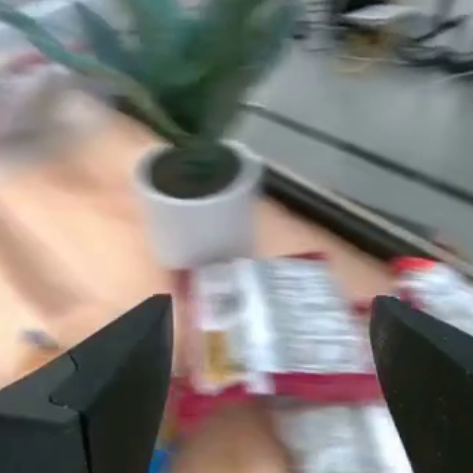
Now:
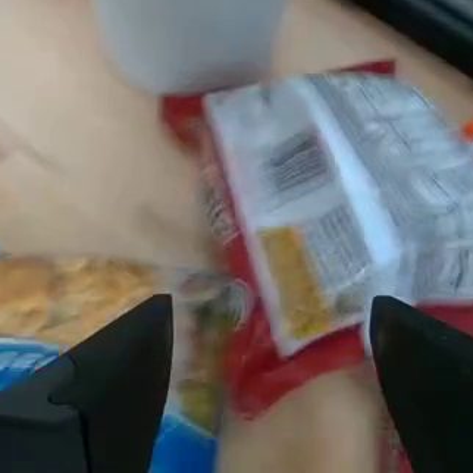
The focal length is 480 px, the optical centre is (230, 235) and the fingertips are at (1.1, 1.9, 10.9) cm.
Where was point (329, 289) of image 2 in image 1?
[233, 361]
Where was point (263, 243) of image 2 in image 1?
[205, 339]
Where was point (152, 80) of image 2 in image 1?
[172, 261]
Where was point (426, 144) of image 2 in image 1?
[308, 290]
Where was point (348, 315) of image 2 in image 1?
[241, 374]
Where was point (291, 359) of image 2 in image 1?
[208, 396]
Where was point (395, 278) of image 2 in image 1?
[270, 355]
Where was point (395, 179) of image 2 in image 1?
[282, 307]
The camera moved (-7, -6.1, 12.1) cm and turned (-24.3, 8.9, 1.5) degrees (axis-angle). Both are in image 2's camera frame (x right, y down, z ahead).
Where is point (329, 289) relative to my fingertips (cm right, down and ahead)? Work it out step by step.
In image 1: (233, 361)
Lens distortion: small
Corrected for the turn = (233, 361) rotated by (24.3, -8.9, -1.5) degrees = (158, 155)
Shift in x = 158 - 329 = -171 px
Pixels from centre = 158 - 230 = -72 px
Depth = (focal length * move right - pixels from centre * move ahead) / shift = (480 * (-7) - (-72) * 12.1) / (-171) = (-3360 - (-871.2)) / (-171) = -2488.8 / (-171) = 14.6 cm
Right of the camera = (x - centre x) * depth / focal length = (329 - 230) * 14.6 / 480 = 3.0 cm
Down from the camera = (y - centre y) * depth / focal length = (289 - 235) * 14.6 / 480 = 1.6 cm
From the fingertips = (right, down, depth) - fingertips = (3.0, 1.6, 14.6) - (1.1, 1.9, 10.9) = (1.9, -0.3, 3.7) cm
Between the fingers? no
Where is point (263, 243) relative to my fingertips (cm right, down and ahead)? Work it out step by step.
In image 1: (205, 339)
Lens distortion: small
Corrected for the turn = (205, 339) rotated by (24.3, -8.9, -1.5) degrees = (128, 134)
Shift in x = 128 - 263 = -135 px
Pixels from centre = 128 - 230 = -102 px
Depth = (focal length * move right - pixels from centre * move ahead) / shift = (480 * (-7) - (-102) * 12.1) / (-135) = (-3360 - (-1234.2)) / (-135) = -2125.8 / (-135) = 15.7 cm
Right of the camera = (x - centre x) * depth / focal length = (263 - 230) * 15.7 / 480 = 1.1 cm
Down from the camera = (y - centre y) * depth / focal length = (243 - 235) * 15.7 / 480 = 0.3 cm
From the fingertips = (right, down, depth) - fingertips = (1.1, 0.3, 15.7) - (1.1, 1.9, 10.9) = (0.0, -1.6, 4.8) cm
Between the fingers? no
